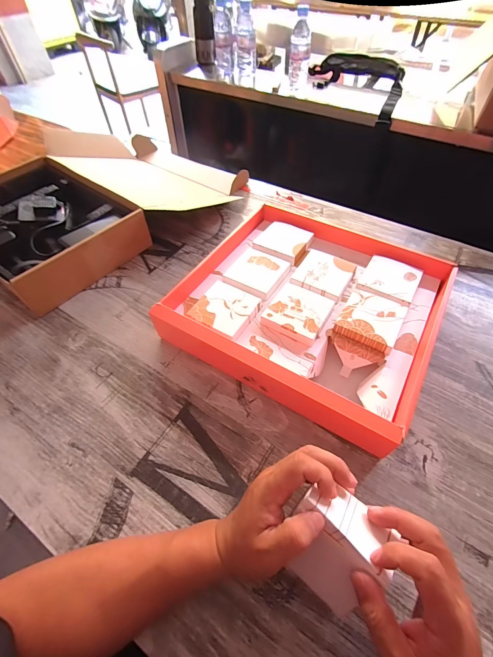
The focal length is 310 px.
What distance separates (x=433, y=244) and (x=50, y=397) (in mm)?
756

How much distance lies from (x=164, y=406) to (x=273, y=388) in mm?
158

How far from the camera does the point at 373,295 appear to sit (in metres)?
0.48

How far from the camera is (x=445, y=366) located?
0.46 meters

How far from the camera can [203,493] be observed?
0.37 meters

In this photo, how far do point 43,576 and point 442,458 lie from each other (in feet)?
1.46

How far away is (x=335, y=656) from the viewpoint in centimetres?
28.7

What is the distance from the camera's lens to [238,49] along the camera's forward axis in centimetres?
104.6

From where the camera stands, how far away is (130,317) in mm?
547

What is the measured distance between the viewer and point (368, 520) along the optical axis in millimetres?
276

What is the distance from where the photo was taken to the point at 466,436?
401 mm

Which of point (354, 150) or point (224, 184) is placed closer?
point (224, 184)

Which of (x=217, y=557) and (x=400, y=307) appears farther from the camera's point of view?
(x=400, y=307)

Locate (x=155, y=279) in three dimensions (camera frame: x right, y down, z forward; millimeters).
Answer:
(-176, -94, 602)

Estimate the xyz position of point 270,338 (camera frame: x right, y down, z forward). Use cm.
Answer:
(3.6, 1.6, 45.9)

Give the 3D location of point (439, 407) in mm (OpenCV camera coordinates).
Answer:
(268, 110, 423)

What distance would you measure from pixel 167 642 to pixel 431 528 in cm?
26.9

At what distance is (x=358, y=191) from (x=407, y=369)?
182.7cm

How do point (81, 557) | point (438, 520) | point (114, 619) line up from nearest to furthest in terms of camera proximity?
point (114, 619) < point (81, 557) < point (438, 520)

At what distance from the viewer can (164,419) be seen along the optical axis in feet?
1.41

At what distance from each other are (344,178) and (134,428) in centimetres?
203.5

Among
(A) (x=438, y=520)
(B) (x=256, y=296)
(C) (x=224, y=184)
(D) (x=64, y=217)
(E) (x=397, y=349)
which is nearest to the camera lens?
(A) (x=438, y=520)

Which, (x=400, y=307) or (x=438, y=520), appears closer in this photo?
(x=438, y=520)
